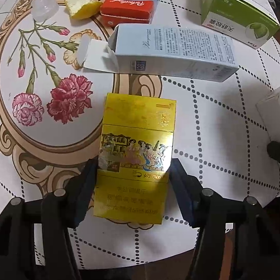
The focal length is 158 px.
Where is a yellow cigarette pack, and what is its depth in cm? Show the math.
Position in the image: (135, 154)
Edges: (98, 154), (170, 163)
Span in the image = sqrt((170 - 98)^2 + (163 - 154)^2) = 73 px
Physical span ≈ 4.7 cm
Distance = focal length * physical span / span in the image = 158 * 4.7 / 73 = 10.2 cm
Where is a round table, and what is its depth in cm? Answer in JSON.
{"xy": [221, 126], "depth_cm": 12.2}
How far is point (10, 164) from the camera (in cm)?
12.0
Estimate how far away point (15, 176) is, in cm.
11.8
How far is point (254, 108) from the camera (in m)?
0.12
